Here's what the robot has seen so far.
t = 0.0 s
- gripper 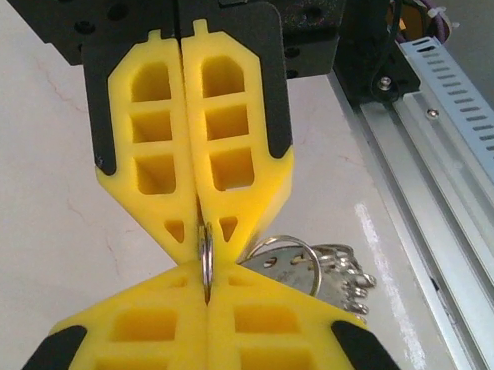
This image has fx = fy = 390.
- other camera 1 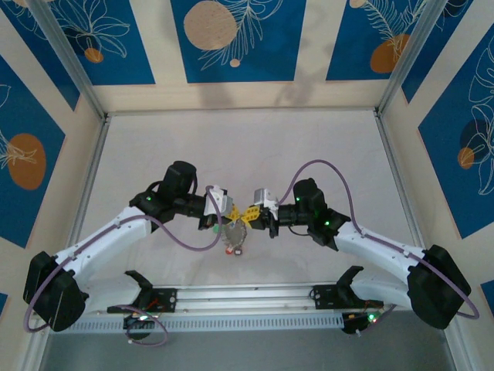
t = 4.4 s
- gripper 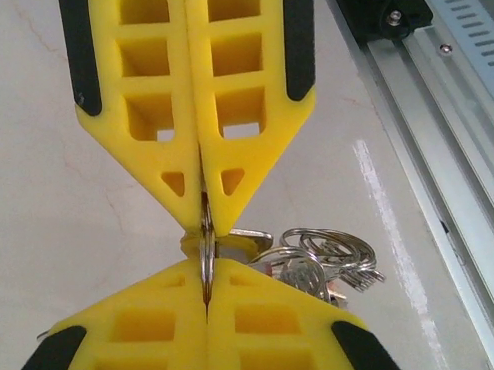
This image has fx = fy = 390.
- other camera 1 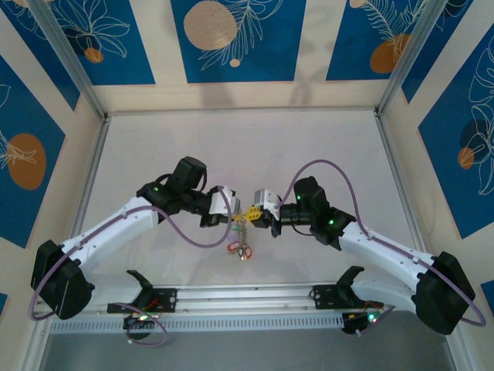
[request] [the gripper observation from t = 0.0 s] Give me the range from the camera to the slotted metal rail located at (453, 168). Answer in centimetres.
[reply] Around 32.4 cm.
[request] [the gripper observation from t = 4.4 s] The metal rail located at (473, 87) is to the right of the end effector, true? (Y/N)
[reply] Y
